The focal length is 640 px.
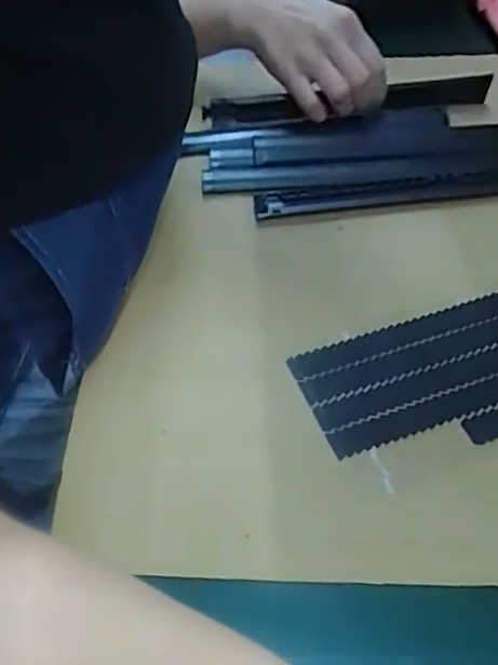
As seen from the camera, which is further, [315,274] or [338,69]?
[338,69]

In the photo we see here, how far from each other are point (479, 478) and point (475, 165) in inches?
10.53

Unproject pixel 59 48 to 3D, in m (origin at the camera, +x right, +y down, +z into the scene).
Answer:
(-0.089, -0.131, 0.319)

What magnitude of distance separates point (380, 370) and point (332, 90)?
251 mm

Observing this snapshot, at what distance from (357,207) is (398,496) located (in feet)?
0.792

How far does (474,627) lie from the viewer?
293mm

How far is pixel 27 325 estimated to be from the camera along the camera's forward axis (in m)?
0.366

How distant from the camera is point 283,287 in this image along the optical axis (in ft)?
1.471

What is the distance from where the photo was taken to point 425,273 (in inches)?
17.54

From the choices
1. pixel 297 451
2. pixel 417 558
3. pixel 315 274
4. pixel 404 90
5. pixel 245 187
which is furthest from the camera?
pixel 404 90

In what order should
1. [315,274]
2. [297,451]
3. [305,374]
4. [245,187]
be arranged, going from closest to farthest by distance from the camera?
1. [297,451]
2. [305,374]
3. [315,274]
4. [245,187]

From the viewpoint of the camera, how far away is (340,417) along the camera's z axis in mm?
374

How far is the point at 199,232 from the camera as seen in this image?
1.603 ft

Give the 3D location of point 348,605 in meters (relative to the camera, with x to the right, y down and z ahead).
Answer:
(0.048, 0.133, 0.301)

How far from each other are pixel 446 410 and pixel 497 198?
0.665 feet

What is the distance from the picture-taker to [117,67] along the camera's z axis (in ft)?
1.118

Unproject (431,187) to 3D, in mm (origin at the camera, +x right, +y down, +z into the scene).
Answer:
(136, -106, 509)

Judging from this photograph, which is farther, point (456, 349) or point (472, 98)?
point (472, 98)

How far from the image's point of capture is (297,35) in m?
0.541

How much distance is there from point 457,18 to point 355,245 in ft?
1.235

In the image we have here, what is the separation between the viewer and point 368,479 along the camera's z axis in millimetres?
347

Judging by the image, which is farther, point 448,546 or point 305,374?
point 305,374

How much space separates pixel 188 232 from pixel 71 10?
0.193m
